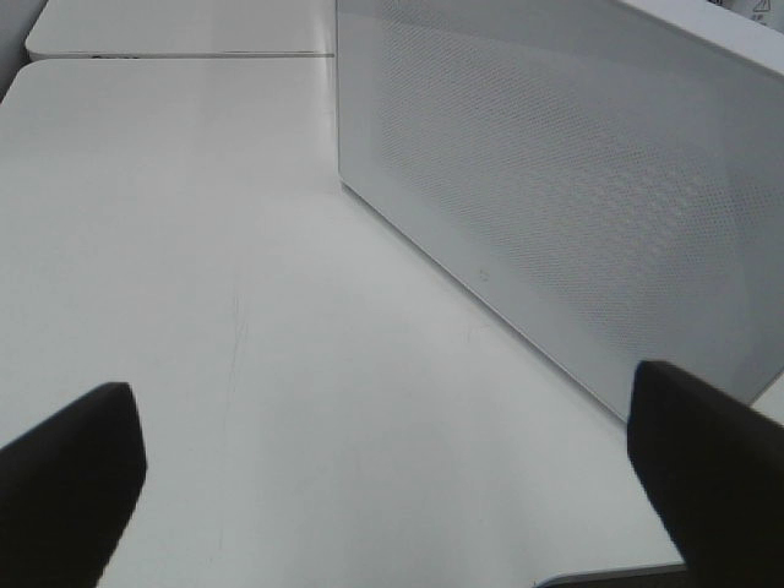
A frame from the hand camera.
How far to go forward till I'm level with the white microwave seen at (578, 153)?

0.226 m.

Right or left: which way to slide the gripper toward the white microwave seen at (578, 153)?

Right.

